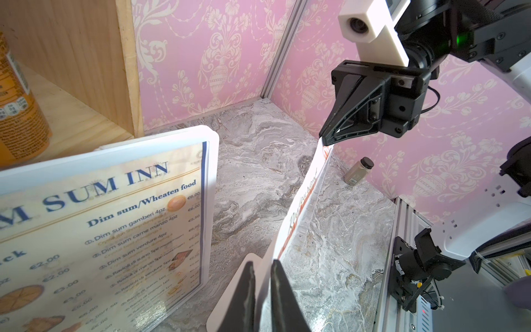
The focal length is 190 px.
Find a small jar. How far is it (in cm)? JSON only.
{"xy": [360, 170], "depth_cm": 65.4}
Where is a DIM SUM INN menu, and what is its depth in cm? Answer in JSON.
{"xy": [106, 216], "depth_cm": 14.0}
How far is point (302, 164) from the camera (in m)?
0.683
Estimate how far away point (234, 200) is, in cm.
48.7
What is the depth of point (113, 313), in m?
0.206
